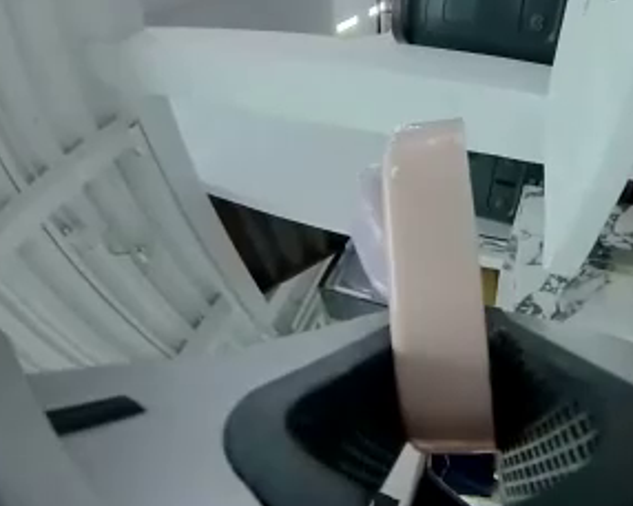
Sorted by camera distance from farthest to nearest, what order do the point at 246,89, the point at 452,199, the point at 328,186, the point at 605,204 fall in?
1. the point at 328,186
2. the point at 246,89
3. the point at 605,204
4. the point at 452,199

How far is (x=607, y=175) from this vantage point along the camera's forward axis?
249 millimetres

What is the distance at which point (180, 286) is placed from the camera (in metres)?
2.894

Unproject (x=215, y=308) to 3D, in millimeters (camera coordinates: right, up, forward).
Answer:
(-932, -518, 3377)

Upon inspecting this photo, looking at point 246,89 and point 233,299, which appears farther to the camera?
point 233,299

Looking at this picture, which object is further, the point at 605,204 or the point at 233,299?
the point at 233,299

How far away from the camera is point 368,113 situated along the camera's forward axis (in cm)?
92.9

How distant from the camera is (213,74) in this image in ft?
3.847

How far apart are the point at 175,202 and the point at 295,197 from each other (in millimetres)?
789

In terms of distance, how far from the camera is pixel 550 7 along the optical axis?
61.8 cm

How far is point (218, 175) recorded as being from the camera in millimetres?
2340

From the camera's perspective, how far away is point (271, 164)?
211.9 centimetres

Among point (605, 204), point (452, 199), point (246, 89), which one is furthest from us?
point (246, 89)

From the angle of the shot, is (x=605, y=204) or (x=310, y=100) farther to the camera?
(x=310, y=100)

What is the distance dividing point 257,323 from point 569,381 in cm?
359.3

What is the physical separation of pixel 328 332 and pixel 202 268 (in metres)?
2.907

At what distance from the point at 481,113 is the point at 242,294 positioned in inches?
108.82

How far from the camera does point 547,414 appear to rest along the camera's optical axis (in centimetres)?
7.3

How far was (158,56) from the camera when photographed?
1298mm

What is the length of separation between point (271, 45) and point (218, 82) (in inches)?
10.46

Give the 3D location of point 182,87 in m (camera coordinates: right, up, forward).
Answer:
(-0.593, 0.629, 1.334)

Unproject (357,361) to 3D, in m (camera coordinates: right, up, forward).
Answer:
(0.009, -0.027, 0.088)

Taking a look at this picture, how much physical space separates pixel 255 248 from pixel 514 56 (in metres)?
2.831
